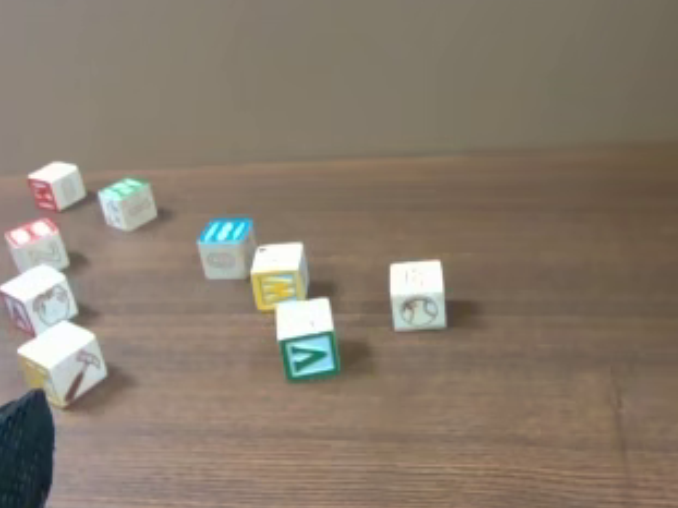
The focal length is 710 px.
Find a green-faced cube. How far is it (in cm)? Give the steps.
Pixel: (306, 339)
Edge pixels: (300, 301), (313, 379)
Size in pixels = sqrt((313 - 300)**2 + (379 - 301)**2) = 79 px
Actual size ~ 4.1 cm
Depth = focal length * actual size / size in pixels = 710 * 4.1 / 79 = 36.8 cm
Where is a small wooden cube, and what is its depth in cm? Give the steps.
Pixel: (59, 356)
Edge pixels: (28, 384), (96, 345)
Size in pixels = sqrt((96 - 28)**2 + (384 - 345)**2) = 78 px
Actual size ~ 4.1 cm
Depth = focal length * actual size / size in pixels = 710 * 4.1 / 78 = 37.3 cm
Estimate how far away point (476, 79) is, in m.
0.598
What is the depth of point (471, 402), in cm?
35.0
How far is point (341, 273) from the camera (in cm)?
46.7
